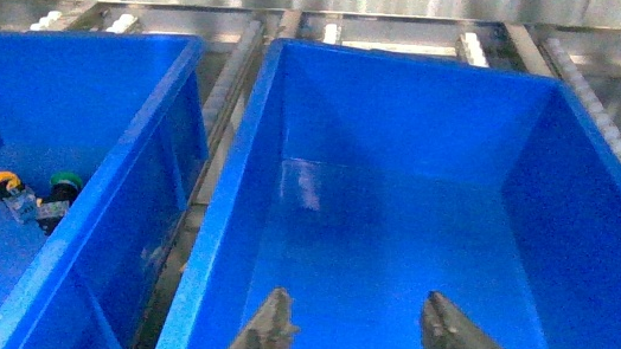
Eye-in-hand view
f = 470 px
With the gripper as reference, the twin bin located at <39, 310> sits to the left.
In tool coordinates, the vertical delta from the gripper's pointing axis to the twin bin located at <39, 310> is 0.126 m down.
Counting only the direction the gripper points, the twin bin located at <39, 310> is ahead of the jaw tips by 0.130 m.
